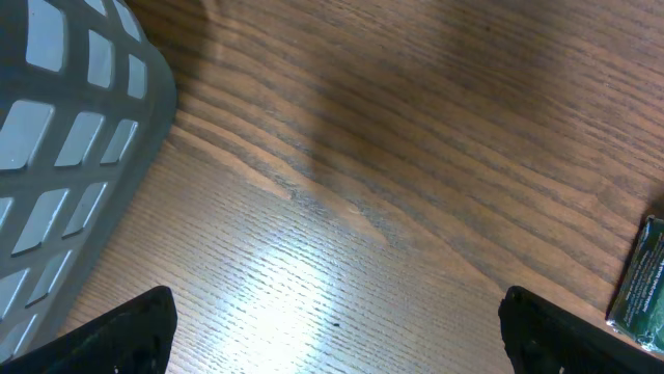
**Question:** Can you tell me the distance from the gripper's fingers to the green pack? Use millimeters. Number only.
**Answer:** 176

